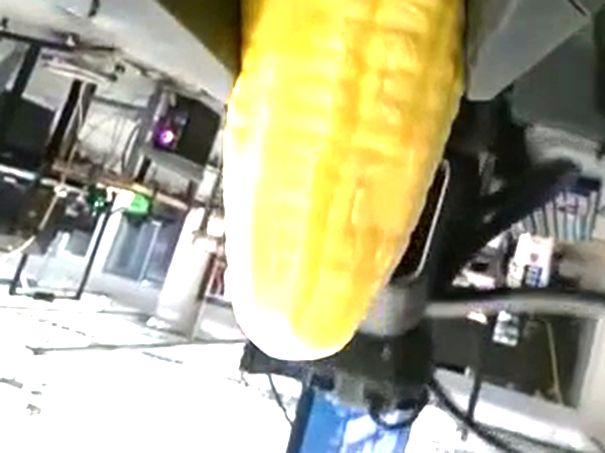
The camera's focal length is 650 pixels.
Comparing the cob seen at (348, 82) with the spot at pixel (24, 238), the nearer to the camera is the cob seen at (348, 82).
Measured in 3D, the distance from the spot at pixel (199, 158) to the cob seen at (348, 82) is 16.5 feet.
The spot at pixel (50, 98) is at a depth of 15.7 feet.
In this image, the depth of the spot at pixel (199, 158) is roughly 16.5 feet.
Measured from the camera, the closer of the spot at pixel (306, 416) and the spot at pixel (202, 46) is the spot at pixel (202, 46).
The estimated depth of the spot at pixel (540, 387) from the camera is 16.2 feet.
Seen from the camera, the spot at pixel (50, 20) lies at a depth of 13.4 feet.
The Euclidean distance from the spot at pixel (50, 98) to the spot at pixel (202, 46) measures 16.6 feet.
